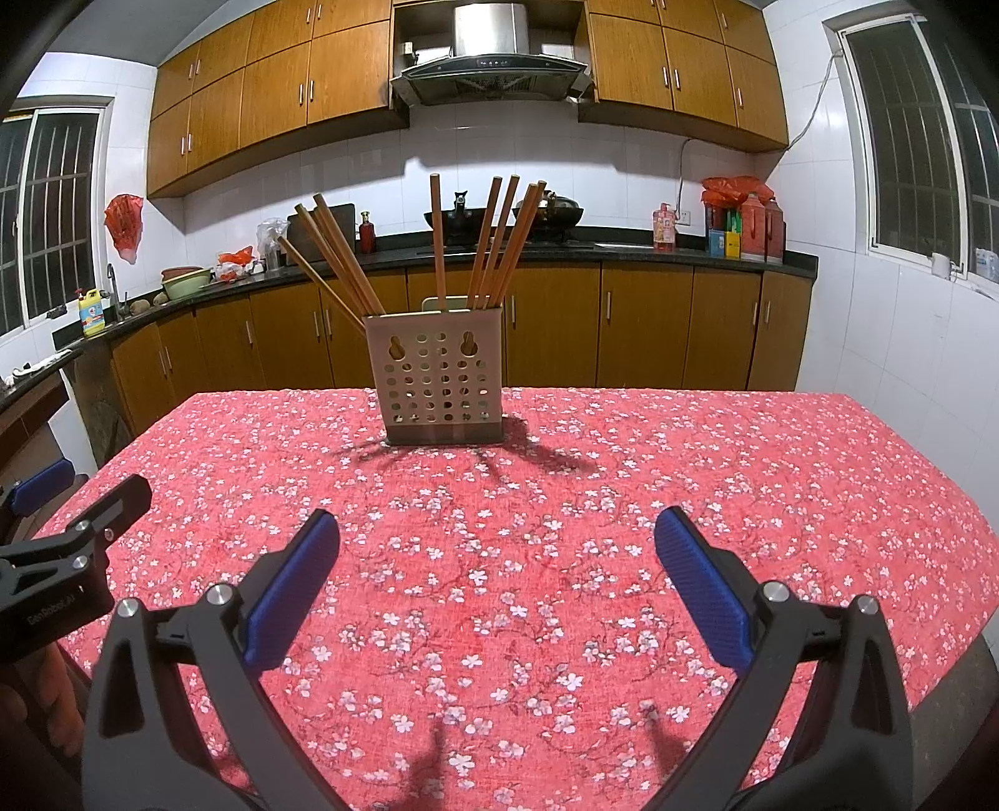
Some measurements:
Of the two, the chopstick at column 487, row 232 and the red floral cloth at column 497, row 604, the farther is the chopstick.
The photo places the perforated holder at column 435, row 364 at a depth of 36.9 centimetres.
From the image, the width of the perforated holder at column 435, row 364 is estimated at 12.8 centimetres.
